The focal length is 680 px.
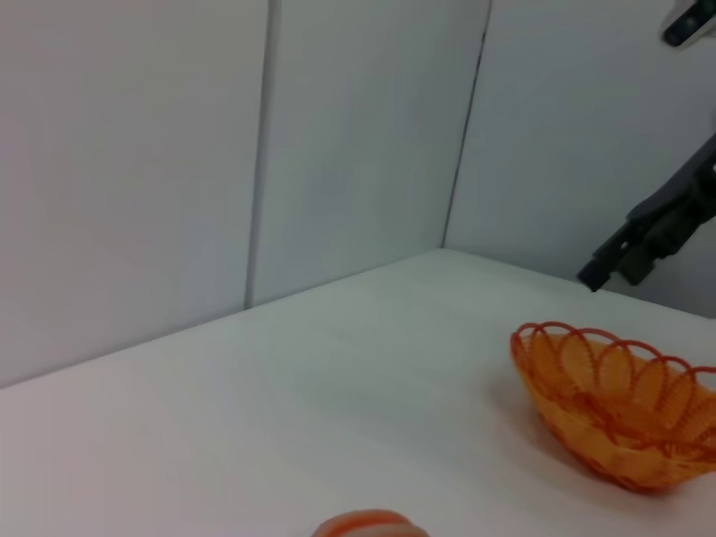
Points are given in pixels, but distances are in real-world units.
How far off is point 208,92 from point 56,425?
0.256m

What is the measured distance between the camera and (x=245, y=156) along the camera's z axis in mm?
559

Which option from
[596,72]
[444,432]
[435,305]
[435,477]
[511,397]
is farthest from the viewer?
[596,72]

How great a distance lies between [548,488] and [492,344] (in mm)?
224

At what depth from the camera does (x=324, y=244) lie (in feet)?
2.281

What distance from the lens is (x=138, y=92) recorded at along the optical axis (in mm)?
456

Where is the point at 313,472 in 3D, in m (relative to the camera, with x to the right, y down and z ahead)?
(-0.021, 0.113, 0.384)

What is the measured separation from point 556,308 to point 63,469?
1.800 ft

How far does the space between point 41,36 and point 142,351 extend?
22.3 centimetres

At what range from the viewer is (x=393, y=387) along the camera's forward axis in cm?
50.3

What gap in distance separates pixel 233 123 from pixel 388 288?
27.3cm

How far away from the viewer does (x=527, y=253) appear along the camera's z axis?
2.917 feet

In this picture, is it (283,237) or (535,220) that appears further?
(535,220)

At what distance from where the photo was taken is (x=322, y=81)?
2.023 feet

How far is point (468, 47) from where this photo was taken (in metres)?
0.840

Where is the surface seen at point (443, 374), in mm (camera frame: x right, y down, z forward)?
(73, 81, 537)

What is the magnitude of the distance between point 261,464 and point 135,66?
0.876 ft

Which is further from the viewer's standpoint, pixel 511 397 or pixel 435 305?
pixel 435 305

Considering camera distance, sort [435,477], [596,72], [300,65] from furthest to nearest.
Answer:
[596,72] → [300,65] → [435,477]

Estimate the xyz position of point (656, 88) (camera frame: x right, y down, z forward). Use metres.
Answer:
(0.345, -0.207, 0.778)

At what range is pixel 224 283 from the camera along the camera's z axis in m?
0.581

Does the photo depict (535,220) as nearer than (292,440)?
No

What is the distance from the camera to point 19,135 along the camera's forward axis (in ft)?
1.303
